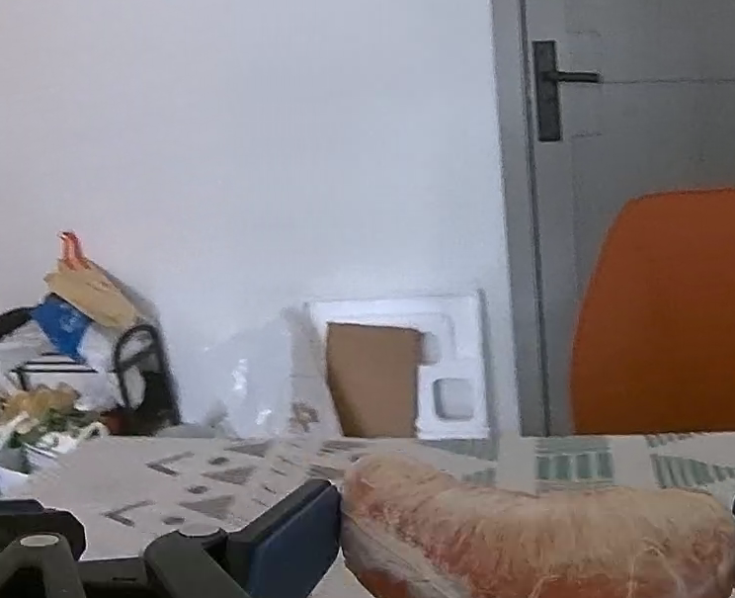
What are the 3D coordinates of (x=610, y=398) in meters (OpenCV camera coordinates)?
(0.244, 0.102, 0.715)

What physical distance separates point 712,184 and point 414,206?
0.72 meters

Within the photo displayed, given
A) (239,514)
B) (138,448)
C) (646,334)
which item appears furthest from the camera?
(646,334)

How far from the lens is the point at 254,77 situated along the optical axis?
1.84 meters

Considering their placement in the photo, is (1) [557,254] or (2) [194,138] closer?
(1) [557,254]

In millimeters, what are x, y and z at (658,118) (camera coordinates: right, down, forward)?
(655, -424, 1571)

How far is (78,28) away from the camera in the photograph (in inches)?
77.04

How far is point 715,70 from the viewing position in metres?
1.50

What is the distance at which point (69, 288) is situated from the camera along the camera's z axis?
2003 millimetres

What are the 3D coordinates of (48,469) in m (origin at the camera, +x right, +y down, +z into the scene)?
(-0.313, 0.156, 0.652)

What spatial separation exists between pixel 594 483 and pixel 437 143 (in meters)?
1.35

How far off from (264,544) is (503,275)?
1.71m

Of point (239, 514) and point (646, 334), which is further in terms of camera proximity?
point (646, 334)

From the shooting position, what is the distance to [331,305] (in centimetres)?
192.0

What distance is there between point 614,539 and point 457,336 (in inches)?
68.23

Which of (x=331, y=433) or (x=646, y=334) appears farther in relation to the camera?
(x=331, y=433)

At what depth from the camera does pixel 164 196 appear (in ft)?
6.55

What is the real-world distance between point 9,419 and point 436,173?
1.46 m

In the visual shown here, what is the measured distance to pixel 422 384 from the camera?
1.87m

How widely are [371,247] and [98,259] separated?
0.86 metres

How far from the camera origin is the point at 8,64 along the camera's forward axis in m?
2.06

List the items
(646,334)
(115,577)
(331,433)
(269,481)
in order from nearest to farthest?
(115,577) < (269,481) < (646,334) < (331,433)

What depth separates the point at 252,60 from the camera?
183.1 cm
